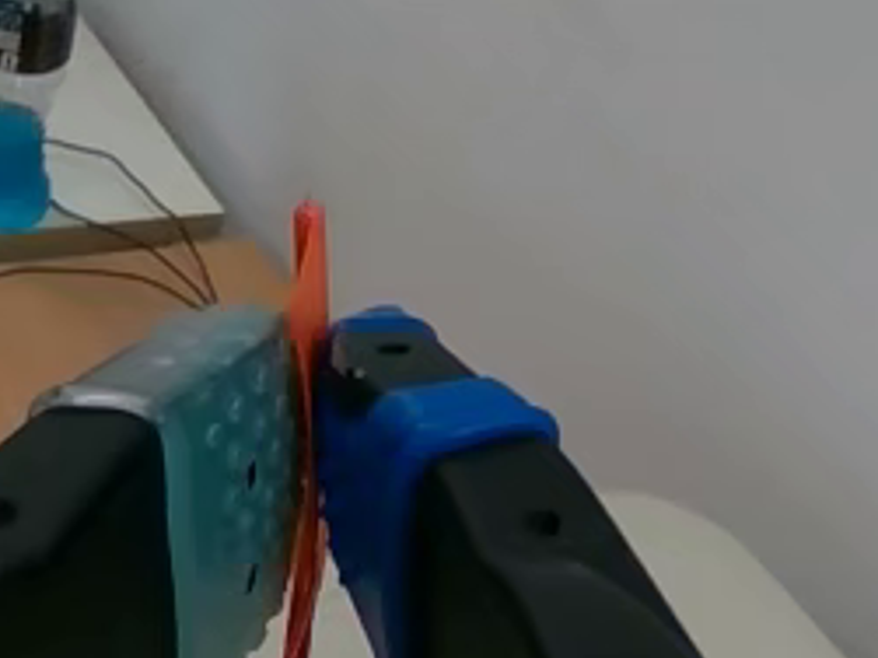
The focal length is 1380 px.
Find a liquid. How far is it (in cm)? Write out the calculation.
Position in the image: (8, 173)
Opposite edges: (1, 103), (1, 229)
Size in the image = 229 - 103 = 126 px
Real size ≈ 9.4 cm
Distance from the camera = focal length × real size / size in the image = 1380 × 9.4 / 126 = 103.0 cm
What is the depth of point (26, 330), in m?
0.957
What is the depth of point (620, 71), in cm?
76.4
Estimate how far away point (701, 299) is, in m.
0.744
